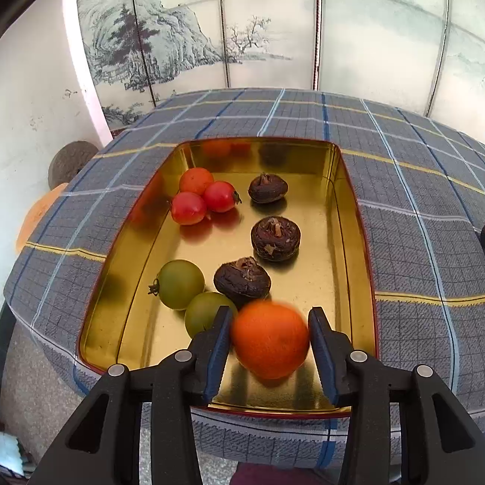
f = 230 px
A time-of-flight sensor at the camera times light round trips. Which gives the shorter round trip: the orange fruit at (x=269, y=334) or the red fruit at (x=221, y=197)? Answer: The orange fruit
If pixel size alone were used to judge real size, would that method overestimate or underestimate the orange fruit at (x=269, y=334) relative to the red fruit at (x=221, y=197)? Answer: Overestimate
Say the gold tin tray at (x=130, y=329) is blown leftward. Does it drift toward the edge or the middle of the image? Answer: The edge
